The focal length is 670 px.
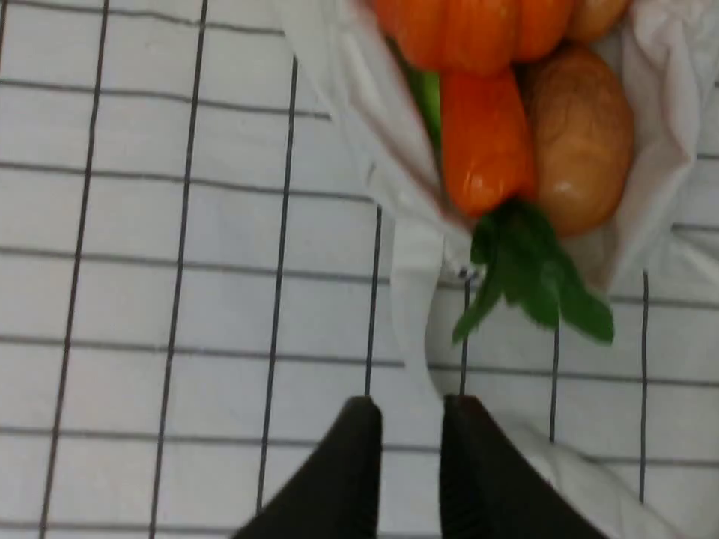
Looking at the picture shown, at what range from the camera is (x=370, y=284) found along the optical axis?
1.122 feet

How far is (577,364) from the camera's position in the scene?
1.127ft

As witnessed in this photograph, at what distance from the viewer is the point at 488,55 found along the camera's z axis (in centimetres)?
25.4

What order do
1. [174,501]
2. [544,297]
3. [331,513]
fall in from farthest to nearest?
[174,501], [544,297], [331,513]

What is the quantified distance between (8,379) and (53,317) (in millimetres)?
34

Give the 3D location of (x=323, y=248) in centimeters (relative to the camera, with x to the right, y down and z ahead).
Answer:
(-1.8, -1.0, 34.2)

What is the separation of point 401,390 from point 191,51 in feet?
0.660

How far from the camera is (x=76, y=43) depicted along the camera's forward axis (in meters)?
0.347

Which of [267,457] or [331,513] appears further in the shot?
[267,457]

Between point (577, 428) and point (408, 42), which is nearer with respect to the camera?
point (408, 42)

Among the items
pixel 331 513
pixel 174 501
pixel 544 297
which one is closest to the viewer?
pixel 331 513

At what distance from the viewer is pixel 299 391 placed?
1.097ft

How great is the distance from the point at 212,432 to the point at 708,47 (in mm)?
282

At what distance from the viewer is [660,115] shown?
29.5cm

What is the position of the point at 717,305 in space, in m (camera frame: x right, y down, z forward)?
(0.191, 0.019, 0.351)

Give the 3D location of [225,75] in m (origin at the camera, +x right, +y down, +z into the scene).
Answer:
(-0.068, -0.098, 0.349)

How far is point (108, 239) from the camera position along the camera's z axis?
337mm

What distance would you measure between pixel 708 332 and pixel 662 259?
0.150ft

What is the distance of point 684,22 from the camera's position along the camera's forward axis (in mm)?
281

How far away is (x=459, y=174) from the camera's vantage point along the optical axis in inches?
10.44

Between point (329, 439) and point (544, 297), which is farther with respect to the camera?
point (544, 297)

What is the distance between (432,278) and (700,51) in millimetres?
152

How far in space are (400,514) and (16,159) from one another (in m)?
0.253
